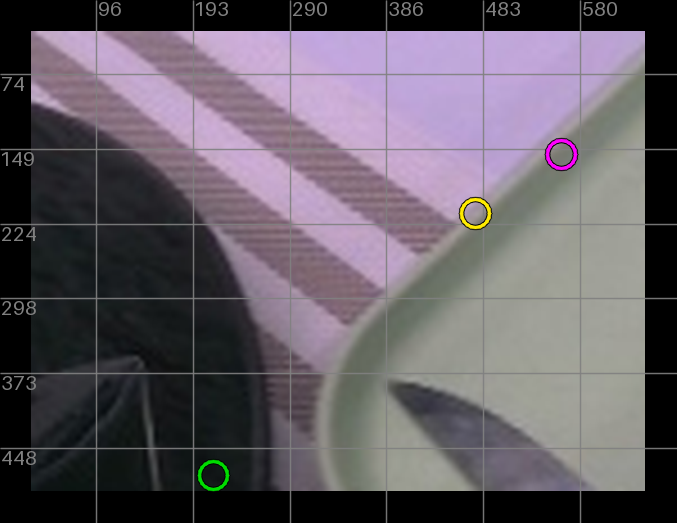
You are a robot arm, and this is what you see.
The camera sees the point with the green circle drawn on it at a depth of 17.3 centimeters.
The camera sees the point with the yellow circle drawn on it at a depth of 20.1 centimeters.
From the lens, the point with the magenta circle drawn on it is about 20.9 centimeters away.
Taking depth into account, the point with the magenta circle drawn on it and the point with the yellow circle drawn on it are 2.5 centimeters apart.
